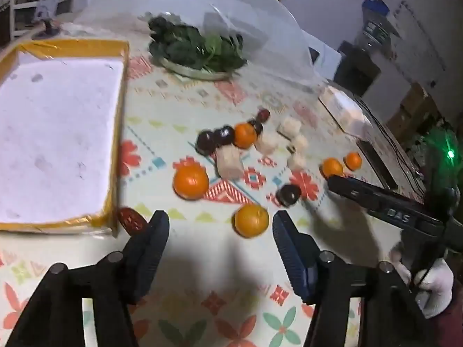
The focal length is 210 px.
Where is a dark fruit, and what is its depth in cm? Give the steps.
Position in the image: (289, 193)
Edges: (280, 203), (298, 185)
Size in pixels = √((298 − 280)² + (203 − 185)²) = 25 px
Actual size ≈ 3.1 cm
Distance from the camera = focal length × actual size ÷ size in pixels = 210 × 3.1 ÷ 25 = 26.0 cm
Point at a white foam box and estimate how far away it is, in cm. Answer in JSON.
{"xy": [343, 109], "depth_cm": 46.3}
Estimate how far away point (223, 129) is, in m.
0.26
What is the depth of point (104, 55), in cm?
29.9
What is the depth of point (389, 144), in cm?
63.1
